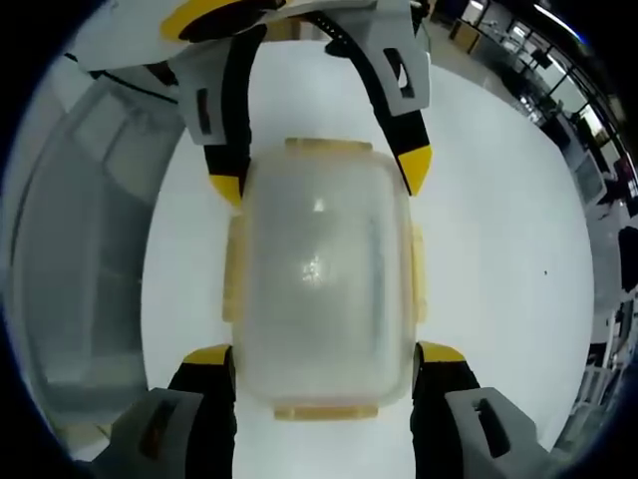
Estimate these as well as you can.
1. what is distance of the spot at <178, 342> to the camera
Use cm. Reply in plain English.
It's about 15.6 centimeters away.
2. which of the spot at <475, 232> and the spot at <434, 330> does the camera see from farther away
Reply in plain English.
The spot at <475, 232> is the more distant one.
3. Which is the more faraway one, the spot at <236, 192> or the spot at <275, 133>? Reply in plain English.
It's the spot at <275, 133>.
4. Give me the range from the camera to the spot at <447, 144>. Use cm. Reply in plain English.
The spot at <447, 144> sits about 23.8 centimeters away.
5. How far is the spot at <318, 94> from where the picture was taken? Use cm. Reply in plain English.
The depth is 24.0 centimeters.
